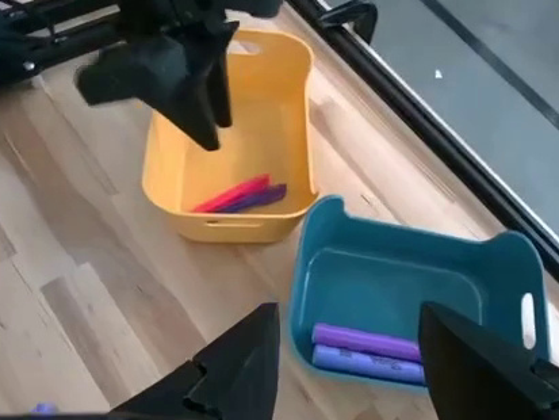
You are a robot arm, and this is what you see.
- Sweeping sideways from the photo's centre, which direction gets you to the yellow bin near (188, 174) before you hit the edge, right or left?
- left
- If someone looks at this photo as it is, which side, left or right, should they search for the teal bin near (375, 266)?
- right
